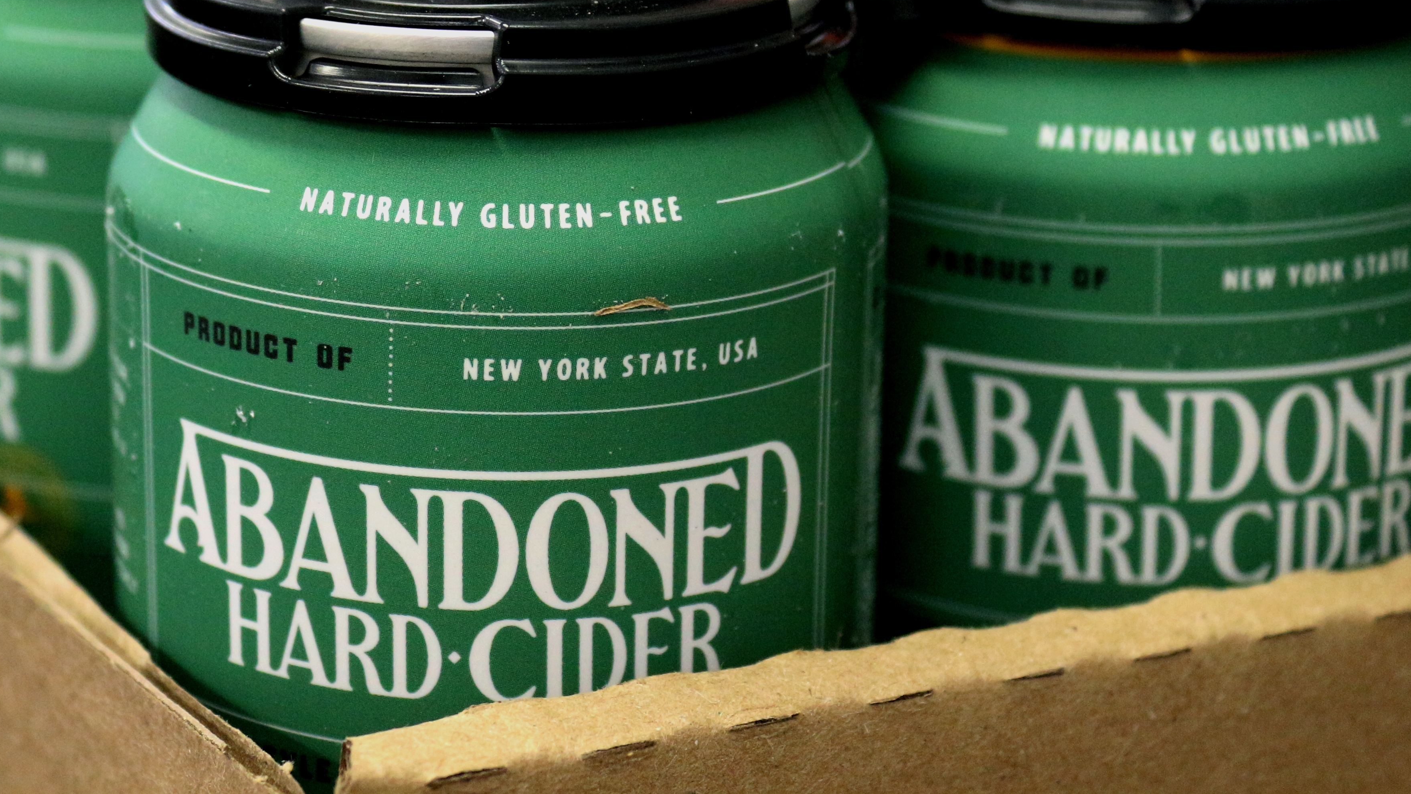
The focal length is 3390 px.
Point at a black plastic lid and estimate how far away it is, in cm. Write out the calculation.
Location: (496, 10)
Opposite edges: (146, 4), (846, 10)
Apparent size = sqrt((846 - 146)**2 + (10 - 4)**2) = 700 px
Real size ~ 6.0 cm
Distance = focal length * real size / apparent size = 3390 * 6.0 / 700 = 29.1 cm
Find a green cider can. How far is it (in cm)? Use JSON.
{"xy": [490, 305], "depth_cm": 28.0}
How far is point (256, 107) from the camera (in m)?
0.292
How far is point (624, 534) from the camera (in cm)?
28.8
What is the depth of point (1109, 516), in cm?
31.6
